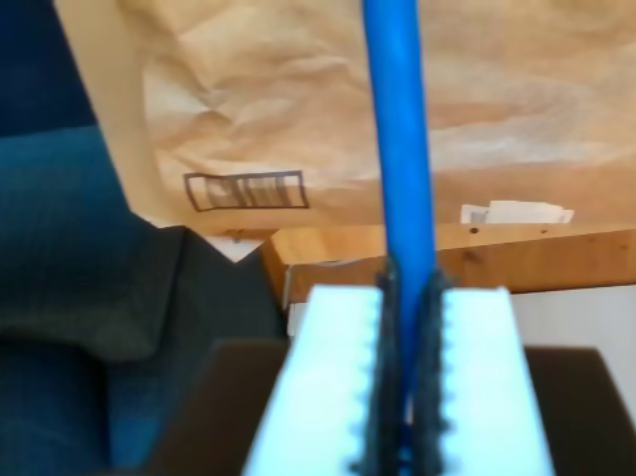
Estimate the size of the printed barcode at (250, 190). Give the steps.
Physical size ≈ 7.5 cm
Edges: (187, 192), (305, 189)
Size in pixels = √((305 - 187)² + (192 - 189)²) = 118 px
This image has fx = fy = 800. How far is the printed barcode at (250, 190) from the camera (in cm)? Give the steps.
Depth = focal length × physical size / size in pixels = 800 × 7.5 / 118 = 50.8 cm
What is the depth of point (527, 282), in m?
2.174
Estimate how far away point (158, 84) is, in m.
0.463
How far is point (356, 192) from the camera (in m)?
0.522
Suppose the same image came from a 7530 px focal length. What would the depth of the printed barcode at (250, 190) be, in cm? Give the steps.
Depth = focal length × physical size / size in pixels = 7530 × 7.5 / 118 = 478.6 cm
